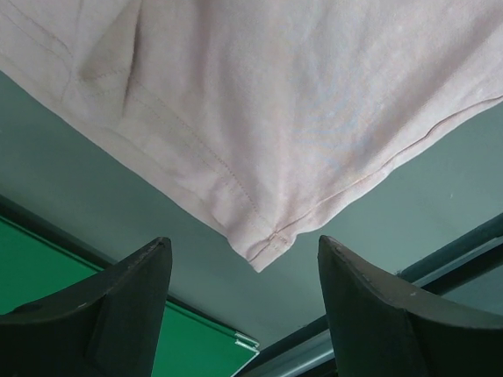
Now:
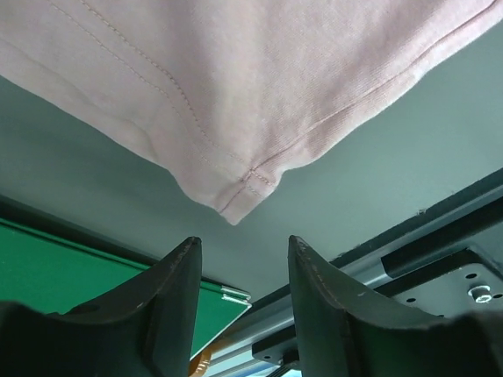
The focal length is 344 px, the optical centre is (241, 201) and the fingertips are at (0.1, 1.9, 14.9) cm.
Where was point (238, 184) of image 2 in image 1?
[265, 241]
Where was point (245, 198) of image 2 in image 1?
[269, 252]
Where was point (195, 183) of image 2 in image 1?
[234, 238]
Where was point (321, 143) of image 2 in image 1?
[325, 215]
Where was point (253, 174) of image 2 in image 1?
[276, 235]
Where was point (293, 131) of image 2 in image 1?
[306, 205]
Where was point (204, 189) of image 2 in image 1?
[241, 242]
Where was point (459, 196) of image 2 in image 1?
[429, 260]
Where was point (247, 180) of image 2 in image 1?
[271, 239]
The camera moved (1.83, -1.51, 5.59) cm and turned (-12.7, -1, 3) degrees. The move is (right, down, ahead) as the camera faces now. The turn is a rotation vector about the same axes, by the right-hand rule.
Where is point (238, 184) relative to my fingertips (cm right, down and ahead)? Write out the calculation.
In image 1: (265, 241)
Lens distortion: small
With the camera's turn undone = (265, 241) rotated by (12.7, 1, -3) degrees = (271, 163)
Shift in x = 271 - 238 = 33 px
Pixels from centre = 271 - 241 = 30 px
Depth = (focal length * move right - pixels from centre * move ahead) / shift = (344 * 1.83 - 30 * 5.59) / 33 = (629.52 - 167.7) / 33 = 461.82 / 33 = 14.0 cm
Right of the camera = (x - centre x) * depth / focal length = (238 - 241) * 14.0 / 344 = -0.1 cm
Down from the camera = (y - centre y) * depth / focal length = (184 - 201) * 14.0 / 344 = -0.7 cm
Offset = (right, down, depth) - fingertips = (-0.1, -0.7, 14.0) - (0.1, 1.9, 14.9) = (-0.2, -2.6, -0.9) cm
Is that point where the fingertips would close? no
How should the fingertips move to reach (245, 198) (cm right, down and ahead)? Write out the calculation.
In image 1: (269, 252)
Lens distortion: small
With the camera's turn undone = (269, 252) rotated by (12.7, 1, -3) degrees = (275, 174)
Shift in x = 275 - 245 = 30 px
Pixels from centre = 275 - 241 = 34 px
Depth = (focal length * move right - pixels from centre * move ahead) / shift = (344 * 1.83 - 34 * 5.59) / 30 = (629.52 - 190.06) / 30 = 439.46 / 30 = 14.6 cm
Right of the camera = (x - centre x) * depth / focal length = (245 - 241) * 14.6 / 344 = 0.2 cm
Down from the camera = (y - centre y) * depth / focal length = (198 - 201) * 14.6 / 344 = -0.1 cm
Offset = (right, down, depth) - fingertips = (0.2, -0.1, 14.6) - (0.1, 1.9, 14.9) = (0.1, -2.0, -0.3) cm
Is that point where the fingertips would close? maybe
